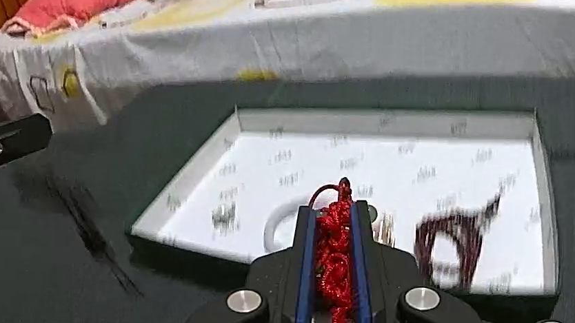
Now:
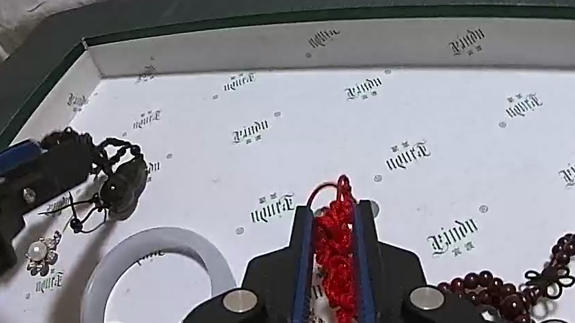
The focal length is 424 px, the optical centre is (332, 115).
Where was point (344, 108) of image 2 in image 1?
[397, 155]
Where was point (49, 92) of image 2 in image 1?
[215, 133]
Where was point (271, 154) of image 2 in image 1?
[362, 173]
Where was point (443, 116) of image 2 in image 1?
[445, 159]
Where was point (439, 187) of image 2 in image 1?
[441, 186]
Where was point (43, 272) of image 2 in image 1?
[225, 224]
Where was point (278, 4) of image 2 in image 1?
[351, 101]
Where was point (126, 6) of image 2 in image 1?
[234, 89]
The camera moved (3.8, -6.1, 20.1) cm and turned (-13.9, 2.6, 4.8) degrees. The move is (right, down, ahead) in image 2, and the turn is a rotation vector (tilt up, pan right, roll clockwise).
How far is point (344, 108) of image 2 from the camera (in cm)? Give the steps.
In image 1: (397, 155)
Lens distortion: small
Without the rotation = (397, 155) rotated by (13.9, -2.6, -4.8) degrees = (377, 47)
Shift in y = 47 - 108 = -61 px
Pixels from centre = 47 - 115 = -68 px
Depth = (focal length * move down - pixels from centre * move ahead) / shift = (424 * (-6.1) - (-68) * 20.1) / (-61) = (-2586.4 - (-1366.8)) / (-61) = -1219.6 / (-61) = 20.0 cm
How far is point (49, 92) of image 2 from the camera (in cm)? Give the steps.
In image 1: (215, 133)
Lens distortion: too large to triangulate
Depth: about 23.3 cm
